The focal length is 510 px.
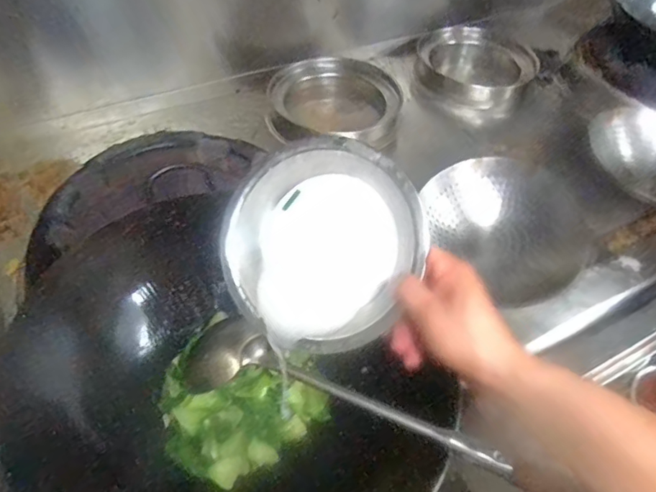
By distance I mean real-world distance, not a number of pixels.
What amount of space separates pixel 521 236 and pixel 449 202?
13.9 centimetres

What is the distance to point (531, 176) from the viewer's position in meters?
0.925

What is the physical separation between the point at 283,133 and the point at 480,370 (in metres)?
0.860

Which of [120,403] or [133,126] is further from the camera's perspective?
[133,126]

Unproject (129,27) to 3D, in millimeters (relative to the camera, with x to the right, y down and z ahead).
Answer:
(-478, -524, 1227)

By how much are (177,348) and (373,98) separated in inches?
30.79

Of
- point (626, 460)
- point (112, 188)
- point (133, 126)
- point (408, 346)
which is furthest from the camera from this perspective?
point (133, 126)

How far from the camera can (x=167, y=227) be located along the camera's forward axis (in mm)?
691

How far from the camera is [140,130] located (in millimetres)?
1158

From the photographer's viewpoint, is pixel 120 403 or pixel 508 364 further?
pixel 120 403

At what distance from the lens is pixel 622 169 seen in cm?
108.6

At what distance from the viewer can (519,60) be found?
1318 mm

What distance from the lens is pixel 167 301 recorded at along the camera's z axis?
0.676 m

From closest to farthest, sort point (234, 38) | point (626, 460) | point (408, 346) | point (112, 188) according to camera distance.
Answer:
point (626, 460)
point (408, 346)
point (112, 188)
point (234, 38)

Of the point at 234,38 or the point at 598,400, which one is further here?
the point at 234,38

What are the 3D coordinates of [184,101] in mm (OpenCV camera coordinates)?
(-340, -342, 1211)

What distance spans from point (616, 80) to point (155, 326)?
123.2 centimetres

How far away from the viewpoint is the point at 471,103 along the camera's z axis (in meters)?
1.236

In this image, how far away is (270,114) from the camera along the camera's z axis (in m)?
1.164

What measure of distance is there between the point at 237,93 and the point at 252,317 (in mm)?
864

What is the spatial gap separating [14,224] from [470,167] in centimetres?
83.9

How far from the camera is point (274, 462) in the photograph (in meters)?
0.627

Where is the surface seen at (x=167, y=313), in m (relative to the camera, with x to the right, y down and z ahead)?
(-0.211, 0.090, 0.675)
